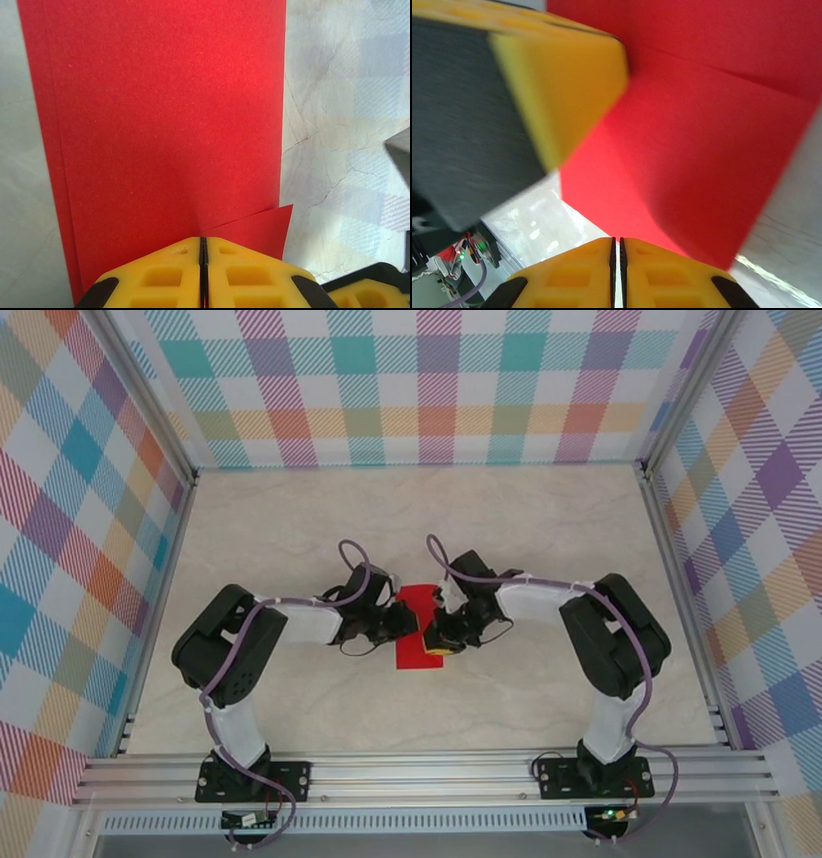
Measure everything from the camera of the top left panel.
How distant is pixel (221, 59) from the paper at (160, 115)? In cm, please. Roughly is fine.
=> 3
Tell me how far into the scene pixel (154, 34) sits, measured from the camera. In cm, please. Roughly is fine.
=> 7
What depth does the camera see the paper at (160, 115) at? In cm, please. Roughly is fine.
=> 8
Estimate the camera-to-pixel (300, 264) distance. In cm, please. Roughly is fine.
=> 16
